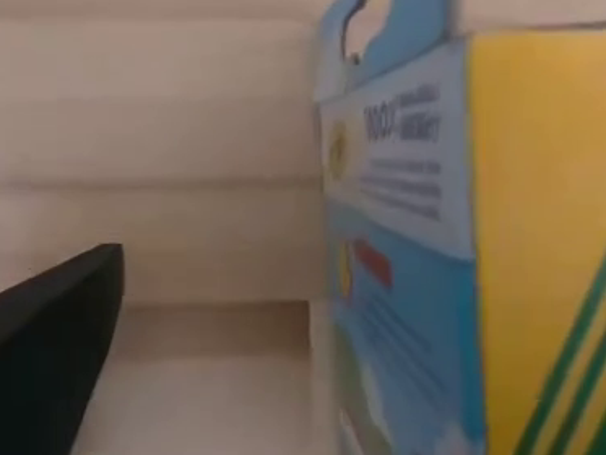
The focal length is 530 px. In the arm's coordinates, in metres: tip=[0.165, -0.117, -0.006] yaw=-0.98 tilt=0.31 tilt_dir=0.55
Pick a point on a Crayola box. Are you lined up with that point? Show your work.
Crayola box: at (530, 147)
Going straight down, the gripper lands at: (306, 255)
Error right in the picture ~ 0.013 m
Error up in the picture ~ 0.024 m
Picture right, in the arm's axes = (cos(yaw), sin(yaw)) = (cos(-0.98), sin(-0.98)) = (0.557, -0.830)
Picture up, in the arm's axes = (-sin(yaw), cos(yaw)) = (0.830, 0.557)
Move = error right * picture right + error up * picture up = 0.013 * (0.557, -0.830) + 0.024 * (0.830, 0.557) = (0.027, 0.003) m
Target = tip + move = (0.165, -0.117) + (0.027, 0.003) = (0.192, -0.114) m
Length of the move = sqrt(0.027**2 + 0.003**2) = 0.027 m
Lined up (within 0.02 m)? 0.027 >= 0.02, so no
